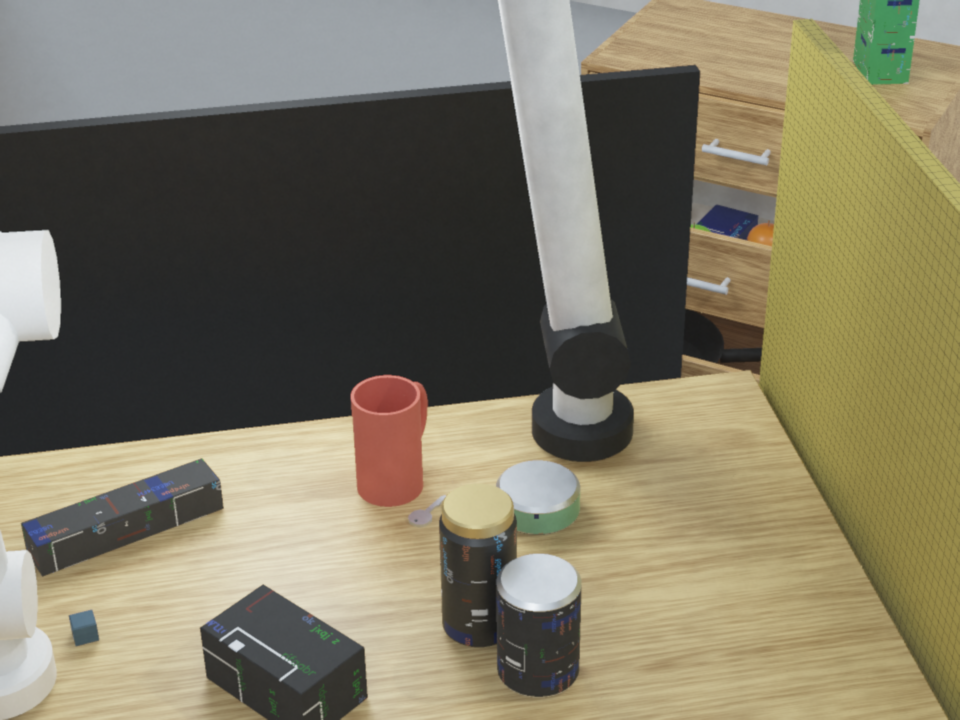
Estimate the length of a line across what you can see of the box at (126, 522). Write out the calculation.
Real span ~ 5.6 cm
Endpoints: (114, 489), (133, 542)
Span in pixels = sqrt((133 - 114)**2 + (542 - 489)**2) = 56 px
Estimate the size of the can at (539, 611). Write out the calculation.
Real span ~ 12.6 cm
Endpoints: (539, 554), (539, 697)
Span in pixels = 697 - 554 = 143 px
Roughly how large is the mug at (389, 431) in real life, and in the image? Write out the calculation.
Real span ~ 13.2 cm
Endpoints: (389, 376), (389, 506)
Span in pixels = 506 - 376 = 130 px
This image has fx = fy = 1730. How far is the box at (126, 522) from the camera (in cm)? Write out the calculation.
Depth = focal length * real span / span in pixels = 1730 * 5.6 / 56 = 173.0 cm
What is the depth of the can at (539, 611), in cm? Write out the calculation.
Depth = focal length * real span / span in pixels = 1730 * 12.6 / 143 = 152.4 cm
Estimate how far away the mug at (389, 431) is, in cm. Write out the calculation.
Depth = focal length * real span / span in pixels = 1730 * 13.2 / 130 = 175.7 cm
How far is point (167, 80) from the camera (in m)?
4.398
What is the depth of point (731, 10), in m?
2.817
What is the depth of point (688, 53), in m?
2.675
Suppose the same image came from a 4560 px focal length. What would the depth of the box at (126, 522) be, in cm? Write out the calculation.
Depth = focal length * real span / span in pixels = 4560 * 5.6 / 56 = 456.0 cm
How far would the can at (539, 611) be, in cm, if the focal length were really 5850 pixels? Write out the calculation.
Depth = focal length * real span / span in pixels = 5850 * 12.6 / 143 = 515.5 cm
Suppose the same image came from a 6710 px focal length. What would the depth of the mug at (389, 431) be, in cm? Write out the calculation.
Depth = focal length * real span / span in pixels = 6710 * 13.2 / 130 = 681.3 cm
